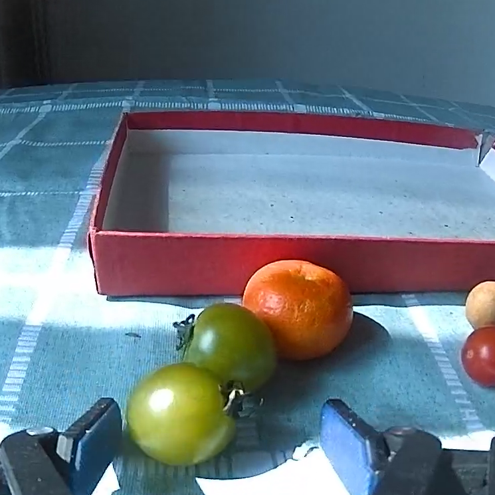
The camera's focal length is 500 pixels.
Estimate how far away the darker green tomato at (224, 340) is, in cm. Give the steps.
Real span: about 3.3 cm
Endpoints: (193, 321), (274, 371)
Apparent span = sqrt((274 - 193)^2 + (371 - 321)^2) = 95 px
Distance = focal length * real span / apparent span = 500 * 3.3 / 95 = 17.4 cm
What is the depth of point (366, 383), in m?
0.19
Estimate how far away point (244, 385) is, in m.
0.16
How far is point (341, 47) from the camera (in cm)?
105.2
